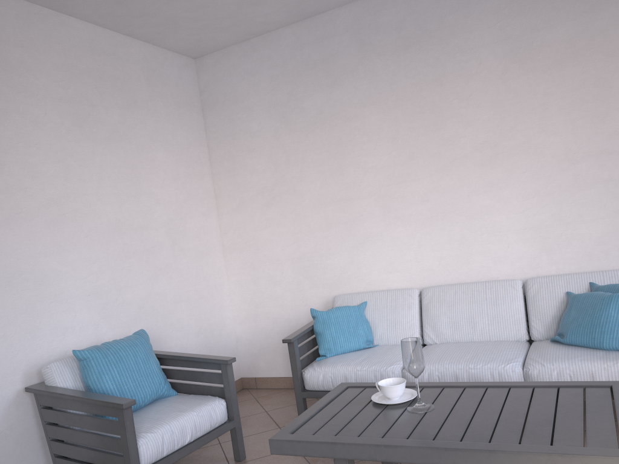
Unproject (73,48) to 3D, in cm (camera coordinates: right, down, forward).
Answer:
(-155, -121, 353)

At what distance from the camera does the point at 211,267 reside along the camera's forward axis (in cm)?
449

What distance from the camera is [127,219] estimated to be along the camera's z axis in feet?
12.3

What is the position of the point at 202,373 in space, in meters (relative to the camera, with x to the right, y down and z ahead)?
(-0.65, 0.86, 3.24)

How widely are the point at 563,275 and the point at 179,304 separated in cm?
269

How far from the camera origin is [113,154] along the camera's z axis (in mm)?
3715

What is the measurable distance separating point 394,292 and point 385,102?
54.3 inches

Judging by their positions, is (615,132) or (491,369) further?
(615,132)

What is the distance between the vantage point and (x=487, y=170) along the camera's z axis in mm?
3623

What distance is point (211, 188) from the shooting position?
464 centimetres

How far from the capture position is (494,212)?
3618 millimetres

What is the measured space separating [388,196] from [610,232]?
1452 mm

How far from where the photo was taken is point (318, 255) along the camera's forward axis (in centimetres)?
425

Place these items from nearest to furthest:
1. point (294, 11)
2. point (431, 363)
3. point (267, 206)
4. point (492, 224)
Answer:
point (431, 363) < point (492, 224) < point (294, 11) < point (267, 206)

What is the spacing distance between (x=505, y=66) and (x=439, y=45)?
1.58 feet

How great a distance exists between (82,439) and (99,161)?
5.87ft

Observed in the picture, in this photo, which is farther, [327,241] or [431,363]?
[327,241]

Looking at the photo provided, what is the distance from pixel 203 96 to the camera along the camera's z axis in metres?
4.65

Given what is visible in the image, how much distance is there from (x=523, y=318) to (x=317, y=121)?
2.07 metres

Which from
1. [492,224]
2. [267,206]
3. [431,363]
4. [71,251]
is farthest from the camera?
[267,206]

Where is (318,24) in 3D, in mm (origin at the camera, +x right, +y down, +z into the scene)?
(72, -1596, 4119)

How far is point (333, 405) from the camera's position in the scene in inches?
93.9

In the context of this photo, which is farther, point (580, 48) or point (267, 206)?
point (267, 206)
